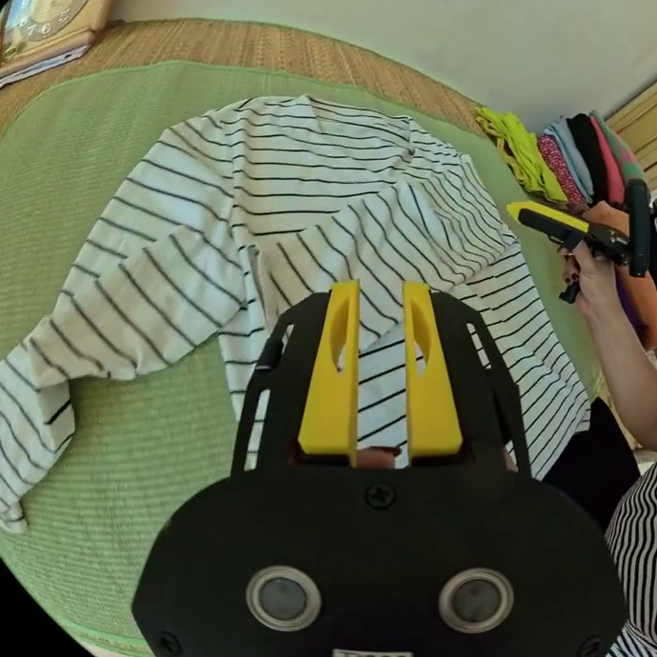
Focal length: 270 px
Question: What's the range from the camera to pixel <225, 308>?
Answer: About 253 mm.

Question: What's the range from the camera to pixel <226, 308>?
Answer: About 253 mm.

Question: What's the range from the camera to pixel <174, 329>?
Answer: About 239 mm.

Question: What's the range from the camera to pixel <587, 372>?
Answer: About 447 mm.

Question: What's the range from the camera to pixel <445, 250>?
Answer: About 362 mm.

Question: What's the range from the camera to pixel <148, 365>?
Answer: About 225 mm.

